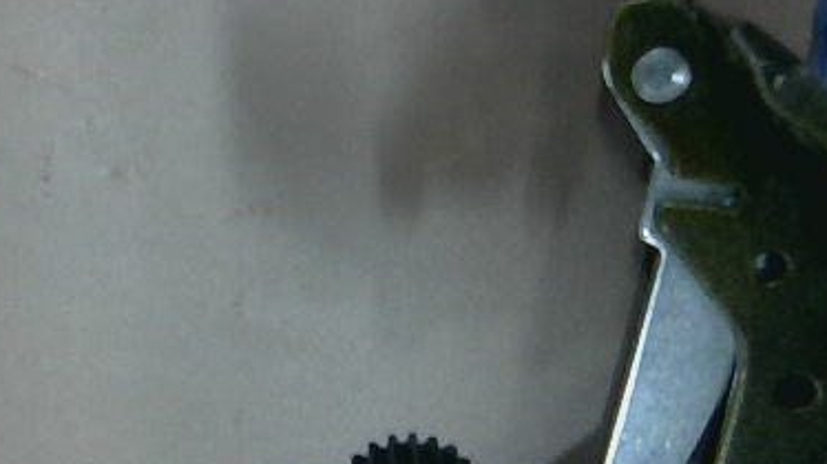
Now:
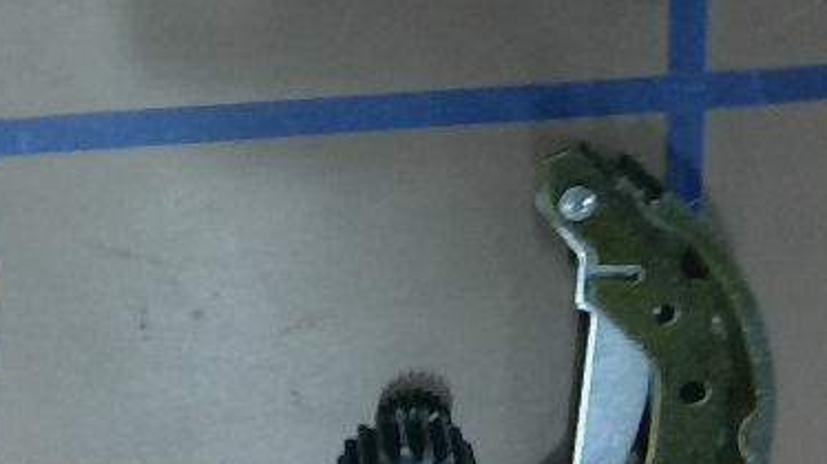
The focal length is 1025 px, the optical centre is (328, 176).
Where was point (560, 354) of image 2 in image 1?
[608, 305]
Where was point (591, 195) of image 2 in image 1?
[685, 66]
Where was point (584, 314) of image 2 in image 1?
[652, 251]
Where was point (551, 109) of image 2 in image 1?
out of view
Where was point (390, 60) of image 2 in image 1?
out of view
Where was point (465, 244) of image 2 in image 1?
[495, 129]
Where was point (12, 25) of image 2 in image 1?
out of view
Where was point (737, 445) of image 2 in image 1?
out of view
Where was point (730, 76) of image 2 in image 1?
out of view
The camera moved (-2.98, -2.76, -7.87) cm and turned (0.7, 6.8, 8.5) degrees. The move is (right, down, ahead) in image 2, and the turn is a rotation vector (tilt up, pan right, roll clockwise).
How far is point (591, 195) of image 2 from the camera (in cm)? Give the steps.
Same point in image 1: (685, 66)
Lens distortion: small
With the camera's turn undone = (685, 66) rotated by (-0.7, -6.8, -8.5) degrees = (535, 41)
Parallax in y = 41 - 195 = -154 px
Pixels from centre = 41 - 176 = -135 px
Depth = (focal length * move down - pixels from centre * move ahead) / parallax = (1025 * (-2.76) - (-135) * (-7.87)) / (-154) = (-2829 - 1062.45) / (-154) = -3891.45 / (-154) = 25.3 cm
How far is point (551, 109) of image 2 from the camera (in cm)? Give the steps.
Same point in image 1: out of view, so can't triangulate
Estimated depth ~ 26.4 cm
